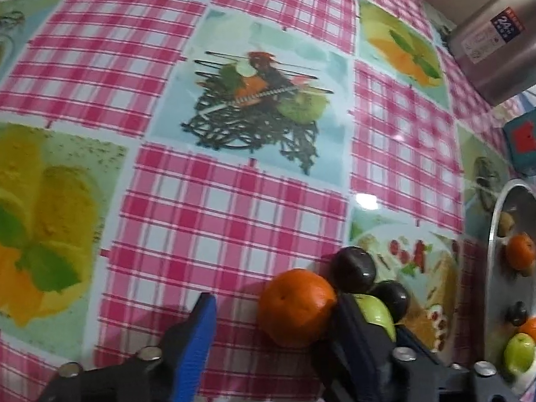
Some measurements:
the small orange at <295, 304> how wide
approx. 32 mm
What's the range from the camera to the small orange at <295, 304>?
approx. 112 mm
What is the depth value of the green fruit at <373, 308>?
approx. 123 mm
